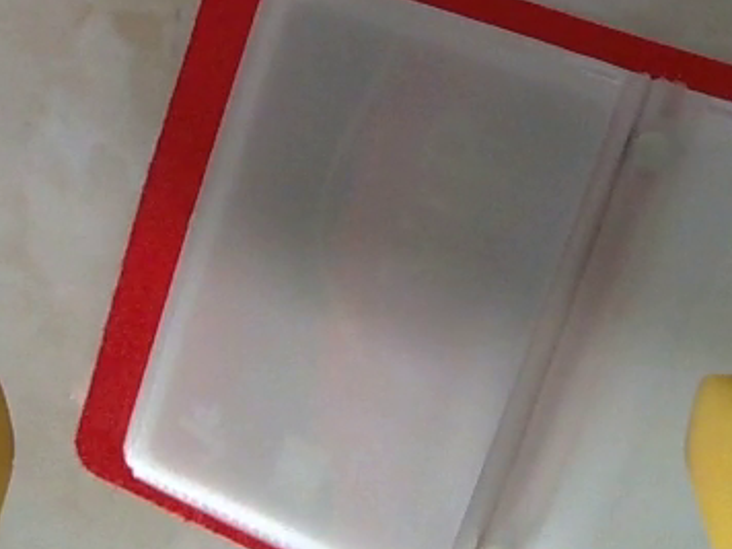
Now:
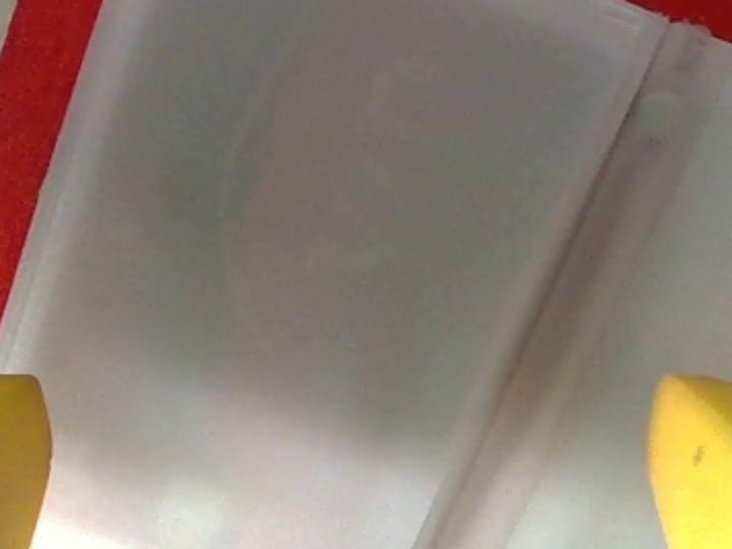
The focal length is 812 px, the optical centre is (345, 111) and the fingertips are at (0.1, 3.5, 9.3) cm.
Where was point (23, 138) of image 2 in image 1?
[178, 183]
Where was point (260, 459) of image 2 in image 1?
[349, 426]
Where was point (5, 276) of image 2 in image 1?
[164, 284]
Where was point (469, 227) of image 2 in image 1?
[505, 238]
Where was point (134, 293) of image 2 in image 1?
[256, 293]
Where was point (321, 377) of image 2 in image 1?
[396, 358]
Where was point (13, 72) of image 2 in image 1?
[171, 136]
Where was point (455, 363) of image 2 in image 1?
[502, 345]
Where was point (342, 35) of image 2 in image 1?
[402, 100]
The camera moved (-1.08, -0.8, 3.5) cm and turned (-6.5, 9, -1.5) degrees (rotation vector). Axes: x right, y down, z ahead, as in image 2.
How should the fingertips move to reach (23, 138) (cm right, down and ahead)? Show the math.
In image 1: (178, 183)
Lens distortion: small
With the camera's turn undone = (178, 183) rotated by (6.5, -9, 1.5) degrees = (39, 85)
Shift in y = 85 − 138 = -53 px
Pixels from centre = 85 − 111 = -26 px
Depth = (focal length × move down − pixels from centre × move ahead) ÷ shift = (812 × (-0.8) − (-26) × 3.5) ÷ (-53) = (-649.6 − (-91)) ÷ (-53) = -558.6 ÷ (-53) = 10.5 cm
Right of the camera = (x − centre x) × depth ÷ focal length = (23 − 345) × 10.5 ÷ 812 = -4.2 cm
Down from the camera = (y − centre y) × depth ÷ focal length = (138 − 111) × 10.5 ÷ 812 = 0.3 cm
Offset = (right, down, depth) − fingertips = (-4.2, 0.3, 10.5) − (0.1, 3.5, 9.3) = (-4.3, -3.2, 1.2) cm
If I closed now, would that point be between the fingertips? no
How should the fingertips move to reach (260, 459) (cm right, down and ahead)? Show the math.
In image 1: (349, 426)
Lens distortion: small
With the camera's turn undone = (349, 426) rotated by (6.5, -9, 1.5) degrees = (216, 325)
Shift in y = 325 − 459 = -134 px
Pixels from centre = 325 − 111 = 214 px
Depth = (focal length × move down − pixels from centre × move ahead) ÷ shift = (812 × (-0.8) − 214 × 3.5) ÷ (-134) = (-649.6 − 749) ÷ (-134) = -1398.6 ÷ (-134) = 10.4 cm
Right of the camera = (x − centre x) × depth ÷ focal length = (260 − 345) × 10.4 ÷ 812 = -1.1 cm
Down from the camera = (y − centre y) × depth ÷ focal length = (459 − 111) × 10.4 ÷ 812 = 4.5 cm
Offset = (right, down, depth) − fingertips = (-1.1, 4.5, 10.4) − (0.1, 3.5, 9.3) = (-1.2, 1.0, 1.1) cm
If I closed now, would that point be between the fingertips? maybe
